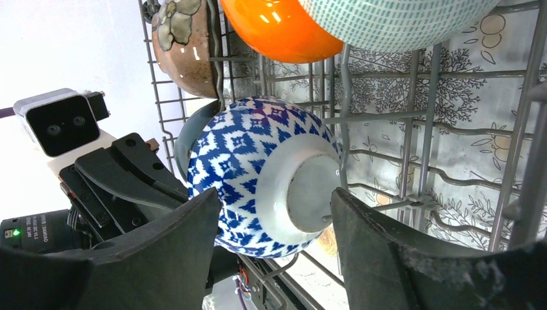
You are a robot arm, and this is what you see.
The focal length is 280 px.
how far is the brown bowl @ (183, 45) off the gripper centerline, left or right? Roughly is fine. 9cm left, approximately.
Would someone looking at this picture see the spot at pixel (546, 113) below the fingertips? No.
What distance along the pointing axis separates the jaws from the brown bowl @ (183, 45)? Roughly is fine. Approximately 18cm.
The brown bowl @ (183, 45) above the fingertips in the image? Yes.
